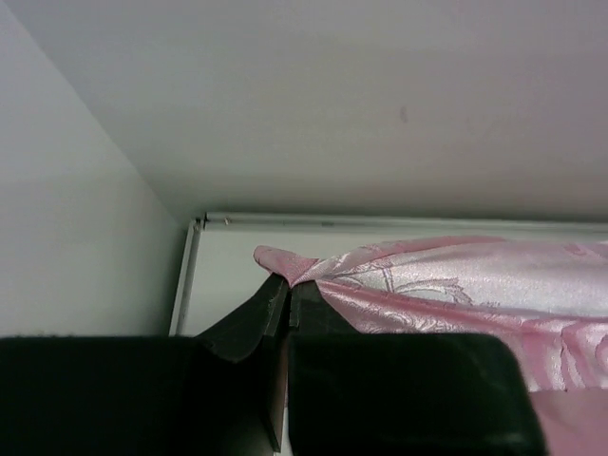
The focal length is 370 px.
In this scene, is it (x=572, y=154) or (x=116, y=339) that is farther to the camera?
(x=572, y=154)

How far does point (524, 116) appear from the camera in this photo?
0.412 meters

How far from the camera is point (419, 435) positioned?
0.027 m

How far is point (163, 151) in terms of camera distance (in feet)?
1.651

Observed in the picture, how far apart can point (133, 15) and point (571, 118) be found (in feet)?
1.513

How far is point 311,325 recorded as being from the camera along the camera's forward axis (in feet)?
0.279

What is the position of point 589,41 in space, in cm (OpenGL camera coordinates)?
(24.8, 16.8, -32.2)

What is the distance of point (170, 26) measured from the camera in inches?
12.90

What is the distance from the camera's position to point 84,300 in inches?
17.88

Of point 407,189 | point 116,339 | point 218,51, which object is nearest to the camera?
point 116,339

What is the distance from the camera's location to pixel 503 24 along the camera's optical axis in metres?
0.311

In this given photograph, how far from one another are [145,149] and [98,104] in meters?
0.088

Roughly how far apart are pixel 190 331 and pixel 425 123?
42.6 cm

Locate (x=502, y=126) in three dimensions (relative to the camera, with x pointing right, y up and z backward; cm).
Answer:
(22.9, 12.4, -43.1)

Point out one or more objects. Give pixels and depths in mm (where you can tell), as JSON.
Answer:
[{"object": "plain grey wall", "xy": [332, 104], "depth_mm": 410}, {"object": "pillowcase", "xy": [456, 285]}]

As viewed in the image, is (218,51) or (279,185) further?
(279,185)

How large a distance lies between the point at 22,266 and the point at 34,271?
0.016 metres

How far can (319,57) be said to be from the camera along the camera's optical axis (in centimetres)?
35.3
